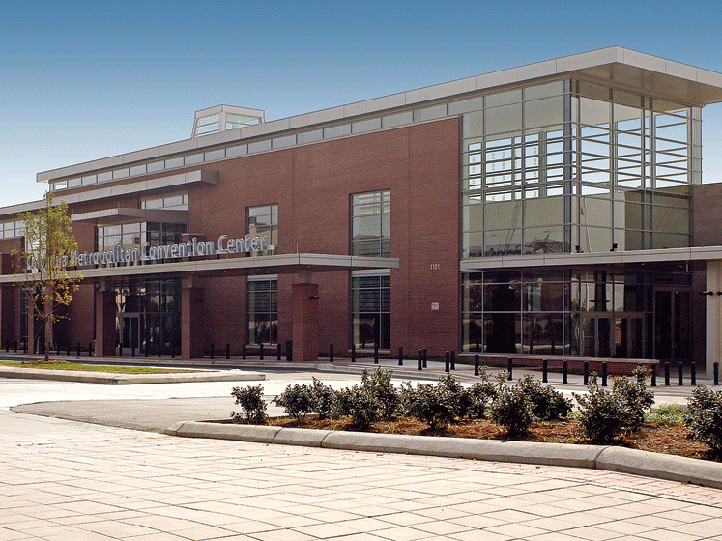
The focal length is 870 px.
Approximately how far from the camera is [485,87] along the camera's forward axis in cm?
3932

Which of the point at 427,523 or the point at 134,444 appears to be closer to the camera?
the point at 427,523

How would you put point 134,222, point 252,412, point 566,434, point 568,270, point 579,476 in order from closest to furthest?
point 579,476 → point 566,434 → point 252,412 → point 568,270 → point 134,222

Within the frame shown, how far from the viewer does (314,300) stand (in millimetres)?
40407

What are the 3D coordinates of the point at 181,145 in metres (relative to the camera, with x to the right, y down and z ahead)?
(-11.50, -8.01, 55.78)

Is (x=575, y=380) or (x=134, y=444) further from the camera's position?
(x=575, y=380)

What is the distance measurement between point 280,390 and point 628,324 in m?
20.2

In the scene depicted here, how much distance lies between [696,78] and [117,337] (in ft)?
121

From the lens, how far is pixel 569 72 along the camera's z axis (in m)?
36.8

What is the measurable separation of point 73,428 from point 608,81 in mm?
30320

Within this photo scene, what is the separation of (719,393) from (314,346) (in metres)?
31.3

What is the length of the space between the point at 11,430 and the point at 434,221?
94.3ft

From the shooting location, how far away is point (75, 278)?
1744 inches

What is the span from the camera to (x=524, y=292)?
3828cm

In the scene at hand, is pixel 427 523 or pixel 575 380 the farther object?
pixel 575 380

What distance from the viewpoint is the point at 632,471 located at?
949cm

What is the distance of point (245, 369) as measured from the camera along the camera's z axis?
37.2 meters

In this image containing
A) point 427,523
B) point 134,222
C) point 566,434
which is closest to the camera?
point 427,523

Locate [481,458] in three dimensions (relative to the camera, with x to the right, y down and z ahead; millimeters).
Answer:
(1475, 2297, 10714)

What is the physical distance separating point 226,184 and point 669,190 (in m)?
24.9

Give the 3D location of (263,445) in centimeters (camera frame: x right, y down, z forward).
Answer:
(-140, 252, 1254)

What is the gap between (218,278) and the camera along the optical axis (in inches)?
2068

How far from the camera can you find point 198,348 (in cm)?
4639
